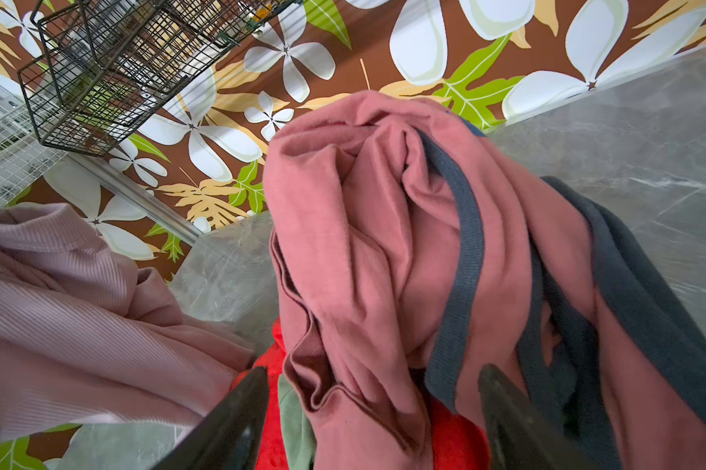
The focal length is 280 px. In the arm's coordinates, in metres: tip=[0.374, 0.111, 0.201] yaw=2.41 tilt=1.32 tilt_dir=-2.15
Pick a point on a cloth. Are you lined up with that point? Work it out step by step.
Cloth: pixel (92, 348)
Where the gripper would land if lowered straight down: (456, 438)
Gap right in the picture ≈ -0.272 m
Gap up in the picture ≈ 0.070 m
Picture right, in the arm's axes = (cos(yaw), sin(yaw)) = (cos(2.41), sin(2.41)) = (-0.744, 0.668)
Picture up, in the arm's axes = (-sin(yaw), cos(yaw)) = (-0.668, -0.744)
Move = gap right * picture right + gap up * picture up = -0.272 * (-0.744, 0.668) + 0.070 * (-0.668, -0.744) = (0.156, -0.234) m
New position = tip + move = (0.374, 0.111) + (0.156, -0.234) = (0.530, -0.123) m
Length of the move = sqrt(0.156^2 + (-0.234)^2) = 0.281 m
Lined up (within 0.02 m)? 0.281 >= 0.02, so no
